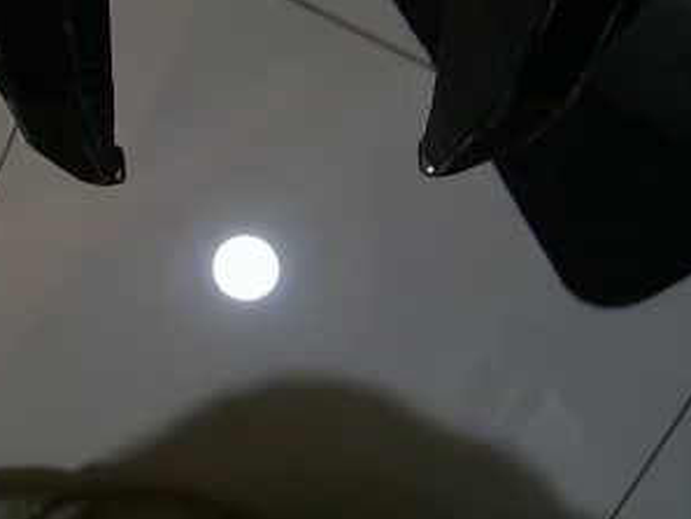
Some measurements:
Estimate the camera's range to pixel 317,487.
32.3 in
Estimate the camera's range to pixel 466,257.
29.4 in
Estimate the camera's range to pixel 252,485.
32.0 in
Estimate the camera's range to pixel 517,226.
29.2 in
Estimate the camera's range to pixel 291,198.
28.9 in
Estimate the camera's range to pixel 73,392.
30.7 in
